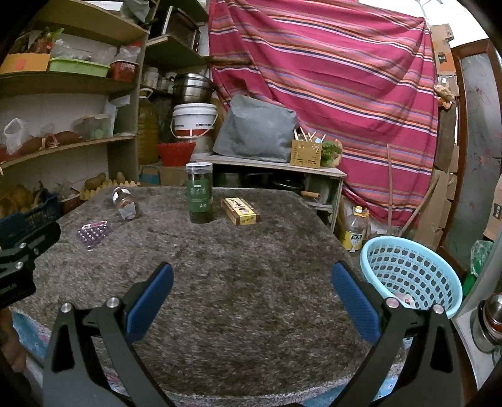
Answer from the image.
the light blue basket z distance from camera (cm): 35.6
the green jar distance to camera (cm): 38.9
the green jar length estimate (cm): 13.2
